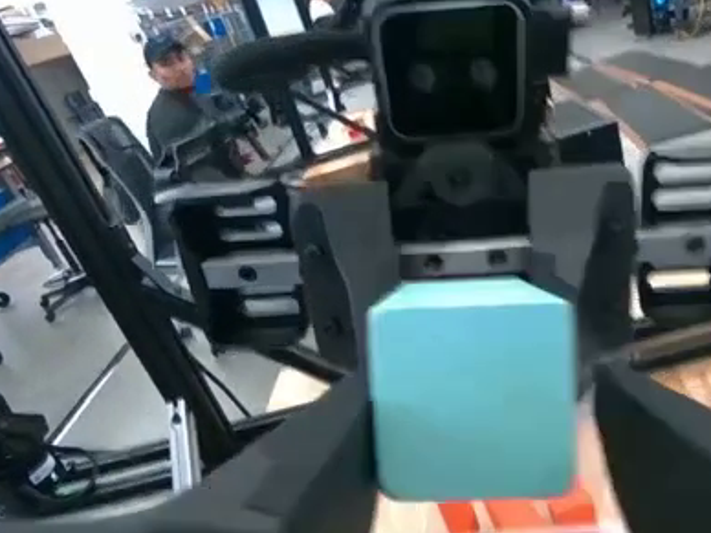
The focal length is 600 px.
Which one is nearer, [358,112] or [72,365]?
[358,112]

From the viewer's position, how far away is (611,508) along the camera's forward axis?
1.399 feet

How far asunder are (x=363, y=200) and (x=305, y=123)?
2.029 meters

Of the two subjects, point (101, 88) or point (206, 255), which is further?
point (101, 88)

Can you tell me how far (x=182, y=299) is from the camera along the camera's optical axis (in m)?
0.581

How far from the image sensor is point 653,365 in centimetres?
54.9

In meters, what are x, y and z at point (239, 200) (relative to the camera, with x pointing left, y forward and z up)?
(0.038, 0.205, 0.022)

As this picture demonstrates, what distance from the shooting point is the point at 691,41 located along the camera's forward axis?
516.6 centimetres

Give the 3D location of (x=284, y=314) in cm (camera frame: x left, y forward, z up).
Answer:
(2.4, 21.1, -1.7)

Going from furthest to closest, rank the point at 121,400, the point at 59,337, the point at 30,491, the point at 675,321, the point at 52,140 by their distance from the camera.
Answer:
the point at 59,337
the point at 121,400
the point at 30,491
the point at 52,140
the point at 675,321

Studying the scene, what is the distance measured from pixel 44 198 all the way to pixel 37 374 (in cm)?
326.0

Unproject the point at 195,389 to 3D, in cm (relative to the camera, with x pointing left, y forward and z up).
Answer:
(15.9, 62.4, -12.5)

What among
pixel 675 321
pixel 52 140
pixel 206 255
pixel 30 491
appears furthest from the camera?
pixel 30 491

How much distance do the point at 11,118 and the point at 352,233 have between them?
453 millimetres

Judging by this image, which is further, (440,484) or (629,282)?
(629,282)

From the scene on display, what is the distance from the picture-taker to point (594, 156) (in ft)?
7.409

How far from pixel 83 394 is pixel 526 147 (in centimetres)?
317.9

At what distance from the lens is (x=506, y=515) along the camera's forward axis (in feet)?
1.402

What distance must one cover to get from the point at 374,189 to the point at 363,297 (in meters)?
0.032

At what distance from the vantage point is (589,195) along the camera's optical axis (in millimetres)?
157

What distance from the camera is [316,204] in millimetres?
181

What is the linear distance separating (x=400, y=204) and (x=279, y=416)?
0.545m

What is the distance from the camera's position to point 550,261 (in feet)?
0.491
